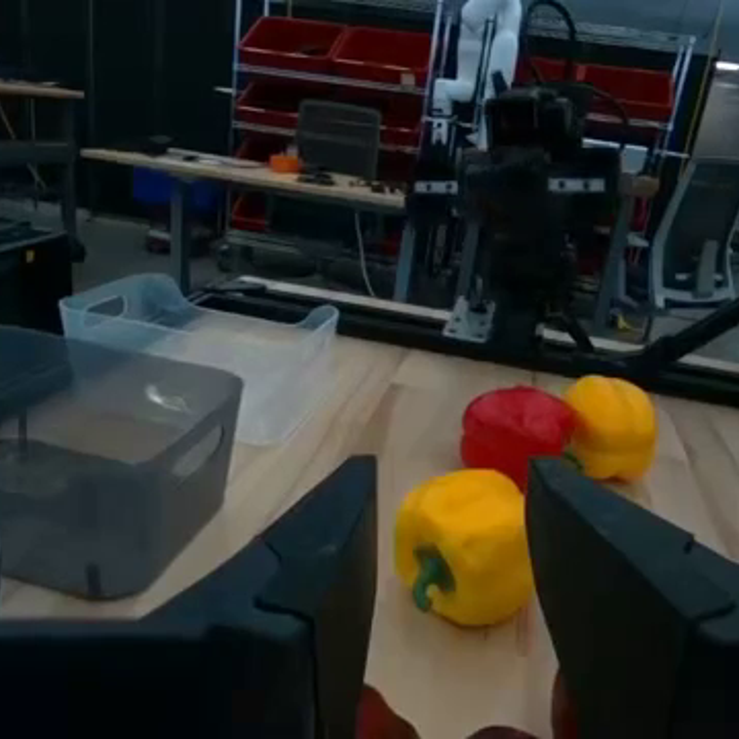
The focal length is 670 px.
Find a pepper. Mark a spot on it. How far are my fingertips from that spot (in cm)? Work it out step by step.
Where the fingertips would meet: at (463, 492), depth ~ 11.0 cm
Pepper: at (462, 545), depth ~ 33.1 cm
Forward = object depth - fingertip depth = 33.1 - 11.0 = 22.1 cm
Right of the fingertips ~ 2.0 cm
Down from the fingertips ~ 6.5 cm
Total distance = sqrt(forward**2 + right**2 + down**2) = sqrt(22.1**2 + 2.0**2 + 6.5**2) = 23.1 cm
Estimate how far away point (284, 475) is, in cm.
47.7
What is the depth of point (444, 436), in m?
0.568
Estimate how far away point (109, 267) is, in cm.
335.6
